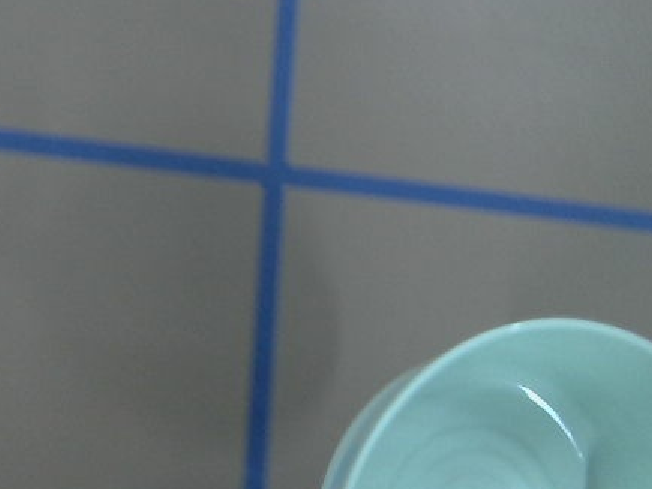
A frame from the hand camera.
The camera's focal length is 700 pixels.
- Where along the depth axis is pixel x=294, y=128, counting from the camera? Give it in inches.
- 13.1 inches
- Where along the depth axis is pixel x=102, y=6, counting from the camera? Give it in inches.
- 12.7 inches
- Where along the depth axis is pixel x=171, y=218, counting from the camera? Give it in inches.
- 12.5 inches
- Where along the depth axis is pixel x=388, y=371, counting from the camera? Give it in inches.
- 12.9 inches
